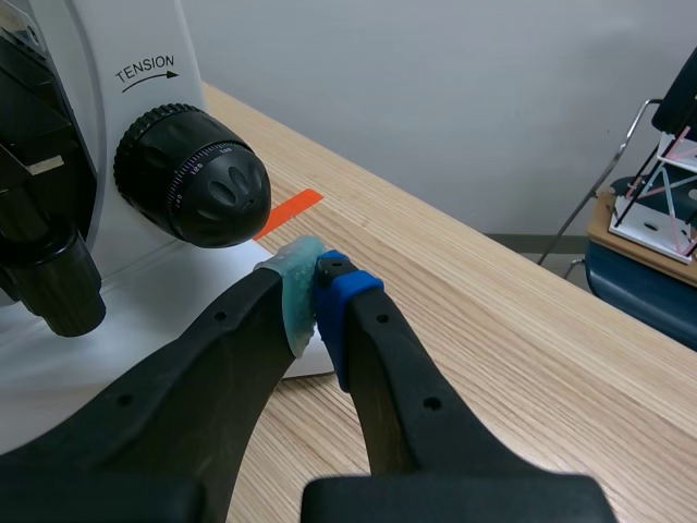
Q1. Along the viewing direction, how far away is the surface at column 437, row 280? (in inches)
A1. 13.5

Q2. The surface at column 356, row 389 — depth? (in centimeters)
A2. 9.9

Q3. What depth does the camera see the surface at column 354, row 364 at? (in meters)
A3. 0.098

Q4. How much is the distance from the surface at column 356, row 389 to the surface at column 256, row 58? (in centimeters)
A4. 98.1

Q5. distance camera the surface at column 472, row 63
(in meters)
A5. 1.005

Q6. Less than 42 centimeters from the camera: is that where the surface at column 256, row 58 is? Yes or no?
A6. No

